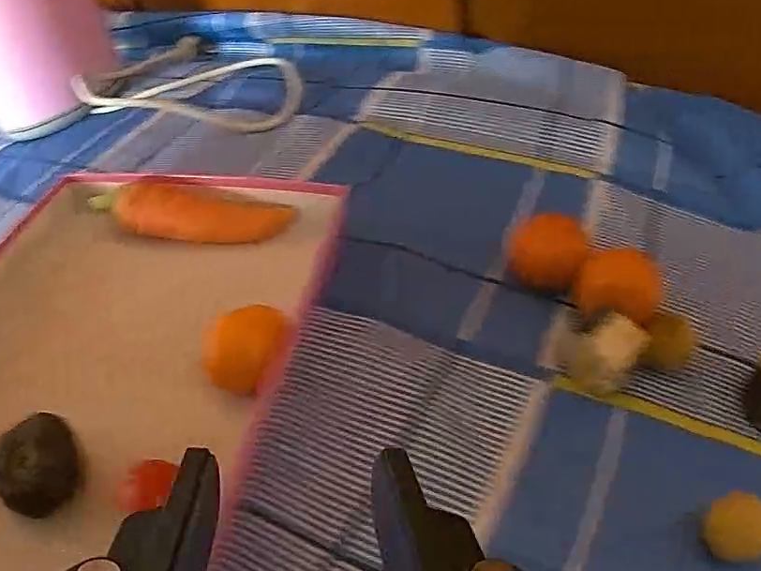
To move the carrot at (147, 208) farther from the frame's centre, would a right or left pan of the camera help?
Right.
Sorting objects by depth in ascending order, with depth measured from the camera, which comes last, the carrot or the dark brown fruit at (33, 461)?
The carrot.
If this photo were flipped upside down, would the carrot appear above the dark brown fruit at (33, 461)?
No.
If the pink tray at (80, 318) had to be moved to sit on the centre marker, should it go left or right?
Right.
Which way, left or right, should you tell someone standing in front of the camera and facing it to turn so the pink tray at (80, 318) is straight ahead?
Right.
